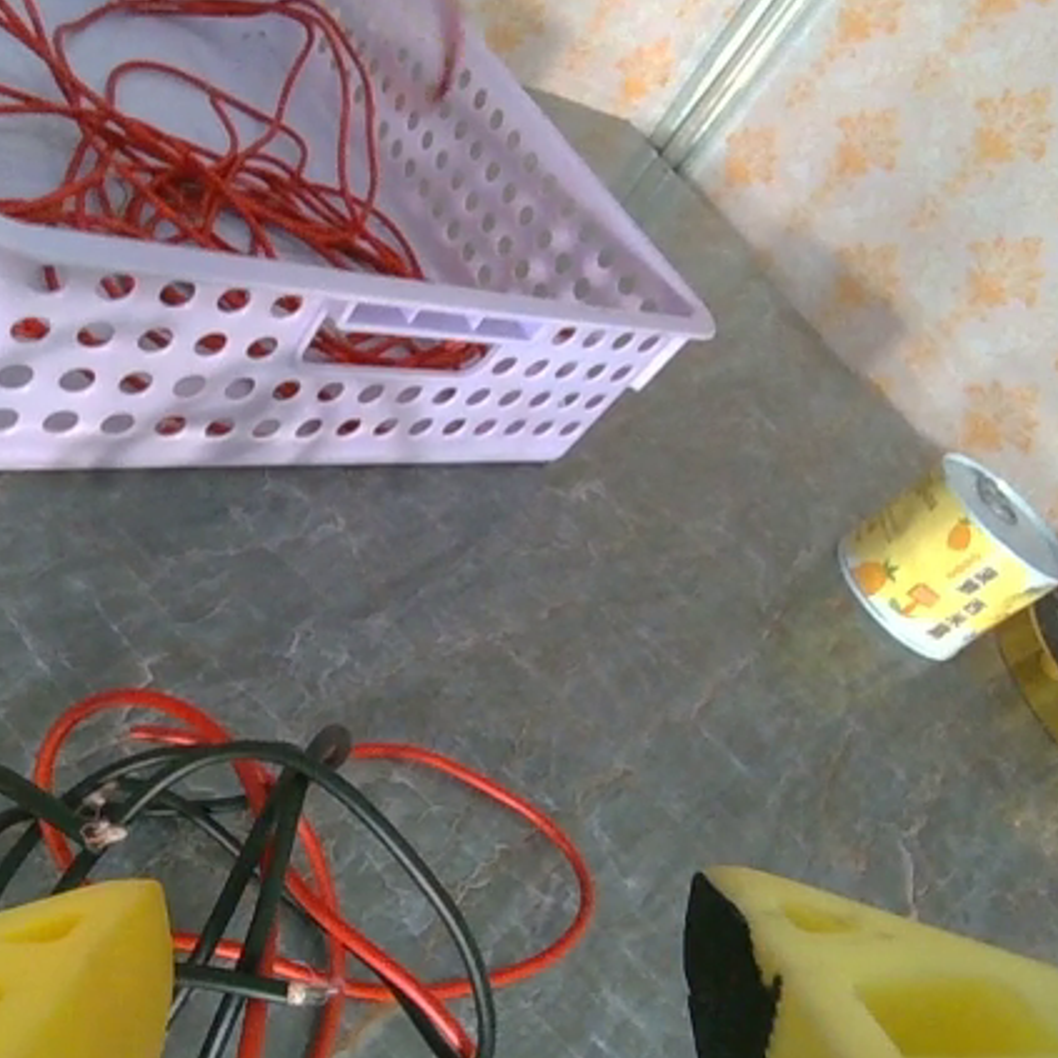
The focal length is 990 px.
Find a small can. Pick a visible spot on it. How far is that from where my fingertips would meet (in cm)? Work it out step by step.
Where the fingertips would meet: at (425, 924), depth ≈ 9.4 cm
Small can: at (956, 556), depth ≈ 42.0 cm
Ahead = object depth − fingertip depth = 42.0 − 9.4 = 32.6 cm
Right of the fingertips ≈ 23.2 cm
Down from the fingertips ≈ -3.6 cm
Distance = √(ahead² + right² + down²) = √(32.6² + 23.2² + (-3.6)²) = 40.2 cm
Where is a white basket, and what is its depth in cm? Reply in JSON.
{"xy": [171, 358], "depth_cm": 24.0}
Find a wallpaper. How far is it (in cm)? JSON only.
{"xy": [971, 171], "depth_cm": 65.1}
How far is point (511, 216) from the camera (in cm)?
40.6
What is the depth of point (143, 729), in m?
0.228
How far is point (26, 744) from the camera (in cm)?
21.3
